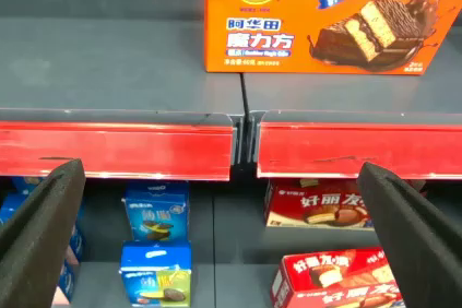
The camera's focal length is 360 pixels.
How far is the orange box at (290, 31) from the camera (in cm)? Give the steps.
Actual span ~ 17.0 cm
Edges: (205, 31), (447, 31)
Span in pixels = 447 - 205 = 242 px
Depth = focal length * actual span / span in pixels = 360 * 17.0 / 242 = 25.3 cm
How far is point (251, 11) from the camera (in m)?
0.248
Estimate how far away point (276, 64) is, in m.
0.279
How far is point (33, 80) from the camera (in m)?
0.276
